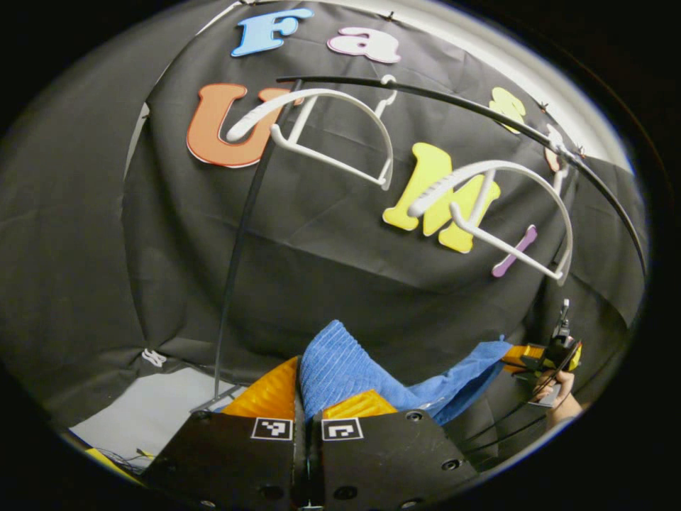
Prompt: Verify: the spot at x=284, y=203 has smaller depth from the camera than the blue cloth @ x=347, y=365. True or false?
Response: false

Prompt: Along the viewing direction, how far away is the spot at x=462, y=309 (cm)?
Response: 74.3cm.

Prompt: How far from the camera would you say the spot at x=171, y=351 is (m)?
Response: Looks like 0.722m.

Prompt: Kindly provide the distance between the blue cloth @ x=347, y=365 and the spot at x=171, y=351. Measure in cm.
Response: 106.0cm

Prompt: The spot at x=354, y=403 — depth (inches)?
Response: Maybe 3.2in.

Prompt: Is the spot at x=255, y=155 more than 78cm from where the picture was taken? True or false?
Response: false

